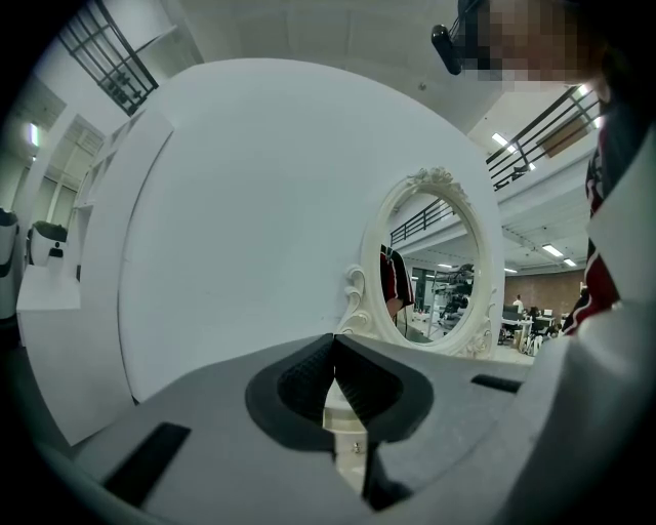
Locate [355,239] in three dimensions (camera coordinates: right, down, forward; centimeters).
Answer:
(8.0, -6.6, 47.2)

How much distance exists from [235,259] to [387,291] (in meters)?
0.510

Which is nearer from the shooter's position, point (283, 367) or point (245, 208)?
point (283, 367)

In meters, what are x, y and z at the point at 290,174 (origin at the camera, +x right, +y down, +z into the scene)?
(-0.134, -0.299, 0.489)

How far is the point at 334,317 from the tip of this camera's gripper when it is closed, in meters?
0.368

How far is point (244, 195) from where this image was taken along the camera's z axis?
1.592 feet

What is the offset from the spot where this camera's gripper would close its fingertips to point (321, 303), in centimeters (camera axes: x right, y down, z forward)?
(-3.2, 7.6, 34.9)

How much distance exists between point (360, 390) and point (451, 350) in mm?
582

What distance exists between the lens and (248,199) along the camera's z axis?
0.484 meters

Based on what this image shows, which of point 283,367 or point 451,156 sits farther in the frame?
point 451,156

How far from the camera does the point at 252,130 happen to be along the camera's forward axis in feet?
1.708

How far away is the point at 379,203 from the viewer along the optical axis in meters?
0.476

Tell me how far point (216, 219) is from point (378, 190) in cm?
58.2

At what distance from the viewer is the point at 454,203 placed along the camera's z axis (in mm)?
499

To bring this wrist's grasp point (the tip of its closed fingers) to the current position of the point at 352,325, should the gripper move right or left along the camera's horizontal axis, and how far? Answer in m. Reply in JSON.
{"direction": "right", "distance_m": 0.058}

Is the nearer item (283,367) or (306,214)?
(283,367)

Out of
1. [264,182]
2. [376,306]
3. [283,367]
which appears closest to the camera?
[283,367]

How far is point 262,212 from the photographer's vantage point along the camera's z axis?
0.479 metres

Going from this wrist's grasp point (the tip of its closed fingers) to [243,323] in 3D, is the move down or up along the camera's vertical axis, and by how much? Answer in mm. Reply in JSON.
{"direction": "down", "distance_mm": 151}

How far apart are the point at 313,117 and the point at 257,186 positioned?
405 mm

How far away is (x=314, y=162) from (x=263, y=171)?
0.186m

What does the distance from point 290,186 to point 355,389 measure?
21.44 inches

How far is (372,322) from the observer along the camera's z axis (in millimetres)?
422

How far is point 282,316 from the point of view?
0.452 metres

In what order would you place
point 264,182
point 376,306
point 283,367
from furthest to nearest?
1. point 264,182
2. point 376,306
3. point 283,367

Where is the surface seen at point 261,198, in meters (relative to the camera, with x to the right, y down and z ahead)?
(-0.230, -0.213, 0.483)

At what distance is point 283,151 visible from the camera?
0.502 metres
